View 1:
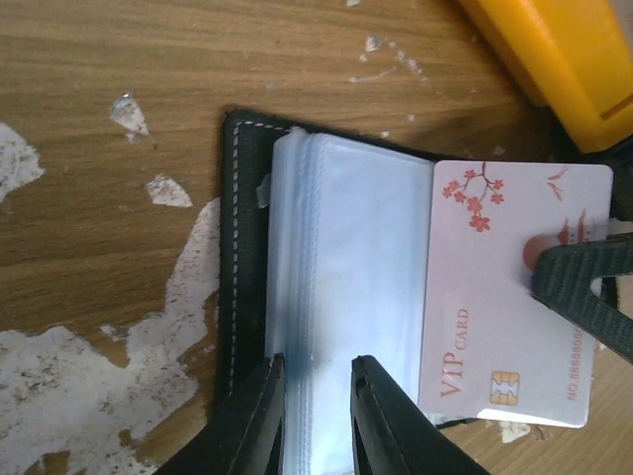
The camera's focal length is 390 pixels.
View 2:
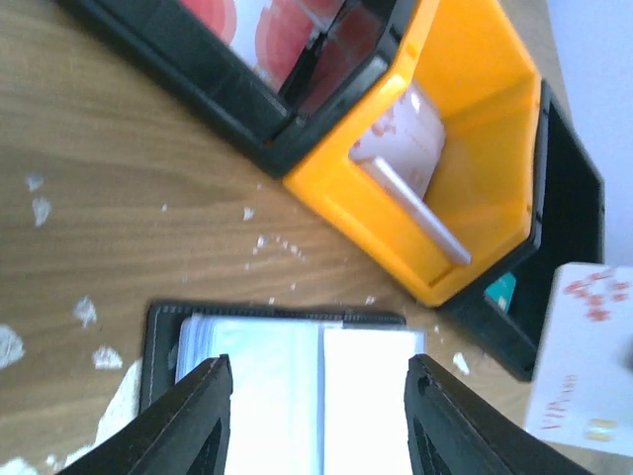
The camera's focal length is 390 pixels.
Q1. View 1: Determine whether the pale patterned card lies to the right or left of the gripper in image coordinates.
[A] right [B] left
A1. A

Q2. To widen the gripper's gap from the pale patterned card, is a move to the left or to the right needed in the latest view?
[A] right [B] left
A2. B

